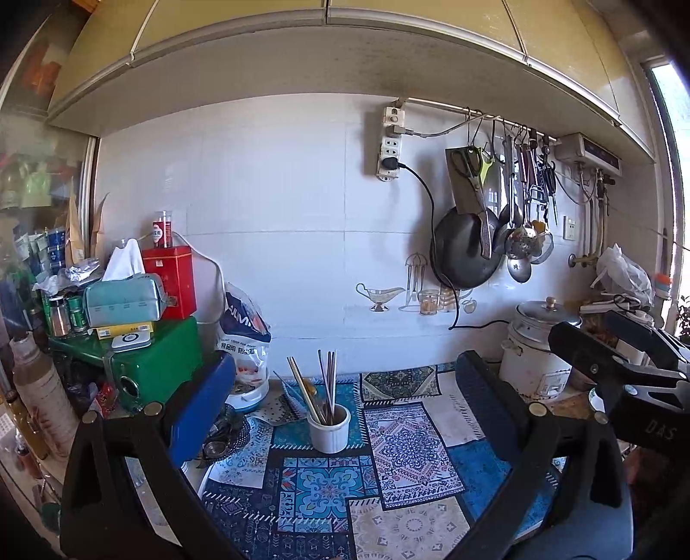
camera distance: the patchwork blue patterned cloth near [327, 486] less than the spot at [266, 78]? Yes or no?
yes

camera distance: the small white ceramic cup near [329, 432] less than the printed plastic bag near [243, 340]? Yes or no?
yes

camera distance: the pale teal tissue box near [123, 299] less than the red tin near [170, 280]? Yes or no?
yes

camera distance: the spot at [413, 206] less than the green box near [159, 366]? Yes or no?
no

camera distance: the spot at [280, 182] less than the spot at [189, 406]? Yes or no?
no

Tell me how far into the scene the spot at [222, 223] sits, measured from the camera. (Unit: cm)
roughly 63.2 centimetres

